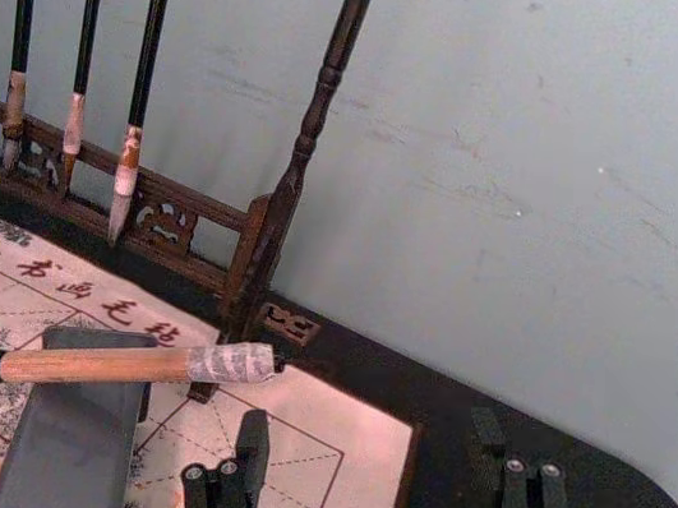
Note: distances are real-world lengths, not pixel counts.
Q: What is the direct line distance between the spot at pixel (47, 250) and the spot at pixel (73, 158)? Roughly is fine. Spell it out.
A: Eleven centimetres.
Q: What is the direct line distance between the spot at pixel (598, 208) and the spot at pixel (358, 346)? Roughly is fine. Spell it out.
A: Twenty-two centimetres.
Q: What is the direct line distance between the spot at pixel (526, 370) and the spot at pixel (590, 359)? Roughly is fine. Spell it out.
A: Five centimetres.
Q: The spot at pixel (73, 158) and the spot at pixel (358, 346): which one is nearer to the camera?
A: The spot at pixel (73, 158).
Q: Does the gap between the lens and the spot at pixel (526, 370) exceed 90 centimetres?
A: Nope.
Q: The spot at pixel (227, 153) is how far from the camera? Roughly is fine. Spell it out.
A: Forty-four centimetres.
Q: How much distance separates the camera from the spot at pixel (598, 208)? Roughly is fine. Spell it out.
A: Thirty-seven centimetres.
